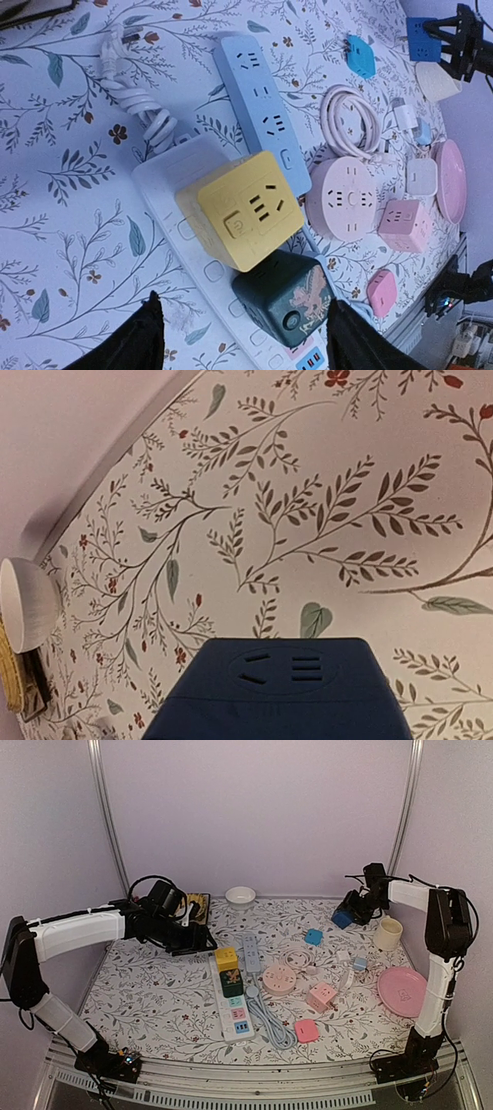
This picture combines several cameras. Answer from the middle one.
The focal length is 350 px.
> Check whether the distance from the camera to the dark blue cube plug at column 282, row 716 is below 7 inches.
Yes
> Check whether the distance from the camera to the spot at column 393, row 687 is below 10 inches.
Yes
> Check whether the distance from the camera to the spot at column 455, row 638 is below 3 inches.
No
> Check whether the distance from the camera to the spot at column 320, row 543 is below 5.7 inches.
No
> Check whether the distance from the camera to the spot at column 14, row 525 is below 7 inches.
No
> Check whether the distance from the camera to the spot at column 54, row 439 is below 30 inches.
Yes
